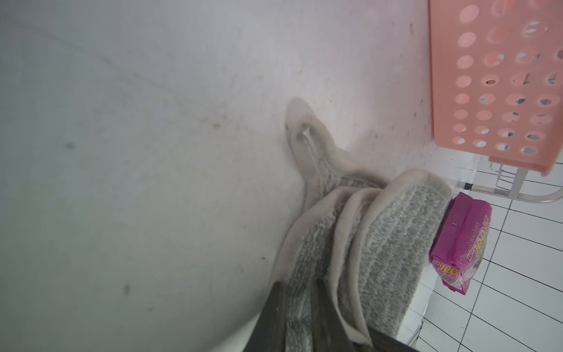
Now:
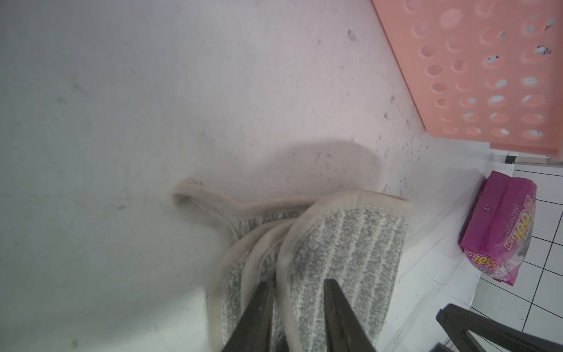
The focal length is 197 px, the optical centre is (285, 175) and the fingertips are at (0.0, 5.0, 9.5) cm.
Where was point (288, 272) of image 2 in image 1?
[365, 235]
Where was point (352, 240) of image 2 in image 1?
[412, 215]
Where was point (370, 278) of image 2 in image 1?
[412, 257]
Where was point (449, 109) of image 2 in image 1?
[464, 120]
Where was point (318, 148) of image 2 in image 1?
[371, 127]
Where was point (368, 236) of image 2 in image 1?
[423, 214]
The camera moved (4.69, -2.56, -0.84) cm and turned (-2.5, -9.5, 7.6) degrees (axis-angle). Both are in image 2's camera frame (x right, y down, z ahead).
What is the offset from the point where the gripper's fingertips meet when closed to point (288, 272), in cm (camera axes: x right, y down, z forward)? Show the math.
Match in image 1: (365, 235)
Lens distortion: small
Without the rotation = (365, 235) rotated by (2.5, 9.5, -7.6) degrees = (412, 217)
Disparity in x = 412 - 288 = 124 px
Pixels from centre = 412 - 285 = 127 px
Depth = (focal length · move right - pixels from centre · move ahead) / disparity = (197 · 4.69 - 127 · (-0.84)) / 124 = (923.93 - (-106.68)) / 124 = 1030.61 / 124 = 8.3 cm
Right of the camera ≈ 0.1 cm
Down from the camera ≈ 3.8 cm
Offset = (right, down, depth) - fingertips = (0.1, 3.8, 8.3) - (0.0, 5.0, 9.5) = (0.1, -1.2, -1.2) cm
Would closing now pinch that exact spot? maybe
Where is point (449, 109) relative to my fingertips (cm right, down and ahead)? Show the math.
Match in image 1: (464, 120)
Lens distortion: small
Without the rotation = (464, 120) rotated by (2.5, 9.5, -7.6) degrees = (527, 68)
Disparity in x = 527 - 449 = 78 px
Pixels from centre = 527 - 285 = 242 px
Depth = (focal length · move right - pixels from centre · move ahead) / disparity = (197 · 4.69 - 242 · (-0.84)) / 78 = (923.93 - (-203.28)) / 78 = 1127.21 / 78 = 14.5 cm
Right of the camera ≈ 12.0 cm
Down from the camera ≈ -4.6 cm
Offset = (right, down, depth) - fingertips = (12.0, -4.6, 14.5) - (0.0, 5.0, 9.5) = (12.0, -9.6, 5.0) cm
Would closing now pinch that exact spot? no
